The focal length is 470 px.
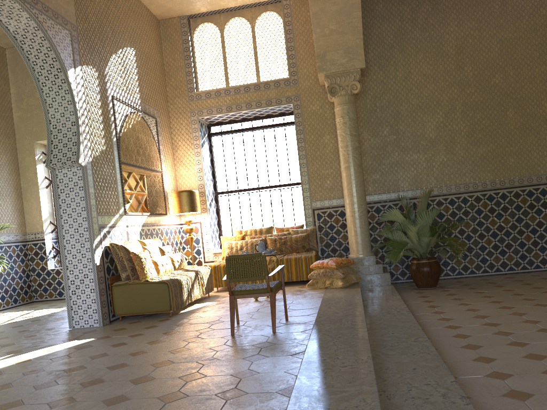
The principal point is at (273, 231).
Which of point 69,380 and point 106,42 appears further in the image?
point 106,42

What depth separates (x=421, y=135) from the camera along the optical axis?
12.9 metres

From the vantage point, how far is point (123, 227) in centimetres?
1041

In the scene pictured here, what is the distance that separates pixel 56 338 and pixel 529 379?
24.2ft

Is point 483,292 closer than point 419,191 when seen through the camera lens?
Yes

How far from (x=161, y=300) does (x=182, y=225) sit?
4993 mm

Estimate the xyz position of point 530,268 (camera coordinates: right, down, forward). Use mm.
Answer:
(6814, 977, 12531)

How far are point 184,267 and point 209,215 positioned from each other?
8.88ft

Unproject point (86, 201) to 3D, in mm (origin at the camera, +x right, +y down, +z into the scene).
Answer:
(-3580, -572, 9043)

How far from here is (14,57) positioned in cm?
1471

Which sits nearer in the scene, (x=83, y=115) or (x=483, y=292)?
(x=83, y=115)

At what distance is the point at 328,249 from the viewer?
13355 mm

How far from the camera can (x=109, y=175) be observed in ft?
32.9

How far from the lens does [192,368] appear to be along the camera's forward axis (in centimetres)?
562

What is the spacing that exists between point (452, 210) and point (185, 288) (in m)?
7.49

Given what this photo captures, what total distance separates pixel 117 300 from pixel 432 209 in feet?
26.5

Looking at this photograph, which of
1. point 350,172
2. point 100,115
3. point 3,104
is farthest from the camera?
point 3,104

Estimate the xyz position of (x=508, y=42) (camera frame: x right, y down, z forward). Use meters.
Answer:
(6.19, -4.99, 12.47)

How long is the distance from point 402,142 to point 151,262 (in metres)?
7.49

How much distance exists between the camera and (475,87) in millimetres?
12624

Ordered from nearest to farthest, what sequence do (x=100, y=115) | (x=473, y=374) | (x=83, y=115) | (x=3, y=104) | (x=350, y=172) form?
(x=473, y=374)
(x=83, y=115)
(x=100, y=115)
(x=350, y=172)
(x=3, y=104)

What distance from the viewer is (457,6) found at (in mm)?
12643

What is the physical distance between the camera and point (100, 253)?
30.6 feet
